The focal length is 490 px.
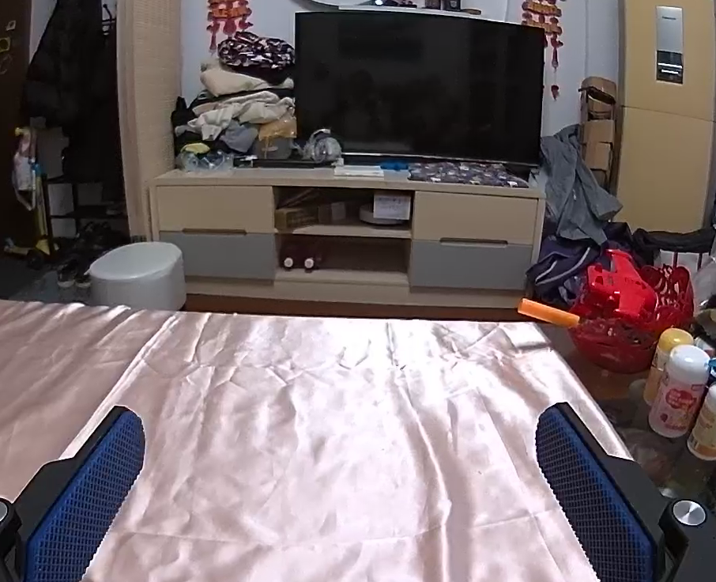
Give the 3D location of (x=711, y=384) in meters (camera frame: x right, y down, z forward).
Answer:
(0.414, 0.112, 0.451)

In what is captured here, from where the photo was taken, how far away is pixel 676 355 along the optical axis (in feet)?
1.59

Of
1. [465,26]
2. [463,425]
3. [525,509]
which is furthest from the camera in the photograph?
[465,26]

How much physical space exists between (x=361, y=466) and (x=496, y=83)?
1.91 m

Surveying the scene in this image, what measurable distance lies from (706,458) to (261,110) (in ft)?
6.22

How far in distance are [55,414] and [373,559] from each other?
0.41m

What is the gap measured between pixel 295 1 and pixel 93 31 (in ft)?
3.21

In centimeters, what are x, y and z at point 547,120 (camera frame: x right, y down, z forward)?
(91.3, -80.5, 210.8)

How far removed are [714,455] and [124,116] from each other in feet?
6.27

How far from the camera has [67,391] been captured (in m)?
0.55

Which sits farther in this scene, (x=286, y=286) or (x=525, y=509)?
(x=286, y=286)

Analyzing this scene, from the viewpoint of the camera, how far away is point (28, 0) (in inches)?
71.96

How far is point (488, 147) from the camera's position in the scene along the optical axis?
201.6 cm

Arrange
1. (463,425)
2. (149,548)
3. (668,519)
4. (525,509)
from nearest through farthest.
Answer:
(668,519) < (149,548) < (525,509) < (463,425)

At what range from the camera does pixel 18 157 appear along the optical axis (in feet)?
6.39

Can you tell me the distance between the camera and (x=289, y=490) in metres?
0.43

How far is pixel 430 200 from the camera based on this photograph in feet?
5.66

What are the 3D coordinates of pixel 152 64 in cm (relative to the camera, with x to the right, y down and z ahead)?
(-81.1, -90.2, 166.8)

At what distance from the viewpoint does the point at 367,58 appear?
1.91 m

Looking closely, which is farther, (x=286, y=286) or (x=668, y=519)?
(x=286, y=286)

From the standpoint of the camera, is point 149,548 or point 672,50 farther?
point 672,50

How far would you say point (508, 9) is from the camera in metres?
1.93

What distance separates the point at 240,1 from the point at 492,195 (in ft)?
4.80
